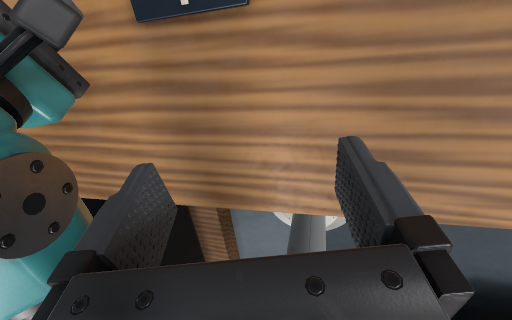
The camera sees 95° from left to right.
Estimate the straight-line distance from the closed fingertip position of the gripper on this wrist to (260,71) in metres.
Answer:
0.24

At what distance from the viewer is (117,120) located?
16.88 inches

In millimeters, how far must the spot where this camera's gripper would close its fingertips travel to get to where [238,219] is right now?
1609

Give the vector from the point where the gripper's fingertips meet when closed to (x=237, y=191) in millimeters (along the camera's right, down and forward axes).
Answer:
(-31, 49, 311)

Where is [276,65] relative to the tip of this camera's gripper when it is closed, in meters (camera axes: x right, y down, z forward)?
(0.032, -0.137, 0.187)

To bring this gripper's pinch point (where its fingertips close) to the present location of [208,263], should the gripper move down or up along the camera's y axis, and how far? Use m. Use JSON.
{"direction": "down", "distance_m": 0.019}

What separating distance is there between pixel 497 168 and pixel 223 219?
4.560 ft

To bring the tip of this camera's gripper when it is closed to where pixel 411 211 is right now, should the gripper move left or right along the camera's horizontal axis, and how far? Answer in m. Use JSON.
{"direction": "right", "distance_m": 0.054}

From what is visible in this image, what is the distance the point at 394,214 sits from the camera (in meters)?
0.08

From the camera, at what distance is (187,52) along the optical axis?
33.9 centimetres

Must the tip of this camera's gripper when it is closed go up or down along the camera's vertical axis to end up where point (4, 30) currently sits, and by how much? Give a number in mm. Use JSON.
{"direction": "up", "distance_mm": 104}

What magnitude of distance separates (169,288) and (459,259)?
190.0 cm

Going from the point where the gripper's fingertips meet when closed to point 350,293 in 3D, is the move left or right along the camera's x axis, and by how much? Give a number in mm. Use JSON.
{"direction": "right", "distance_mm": 26}

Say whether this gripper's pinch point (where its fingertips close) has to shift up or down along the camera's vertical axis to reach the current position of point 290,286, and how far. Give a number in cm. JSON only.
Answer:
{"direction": "down", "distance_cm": 2.1}

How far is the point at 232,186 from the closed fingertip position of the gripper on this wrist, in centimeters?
31.3

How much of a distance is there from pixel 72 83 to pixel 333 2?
11.20 inches

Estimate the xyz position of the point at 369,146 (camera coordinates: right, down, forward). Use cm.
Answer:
(16.4, -2.0, 34.1)

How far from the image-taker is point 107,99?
412 mm

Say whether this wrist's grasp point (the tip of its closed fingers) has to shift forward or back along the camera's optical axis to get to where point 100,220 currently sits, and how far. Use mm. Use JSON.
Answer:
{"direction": "back", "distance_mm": 37}

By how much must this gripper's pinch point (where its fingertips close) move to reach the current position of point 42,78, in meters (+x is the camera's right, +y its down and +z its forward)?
(-0.169, -0.076, 0.061)
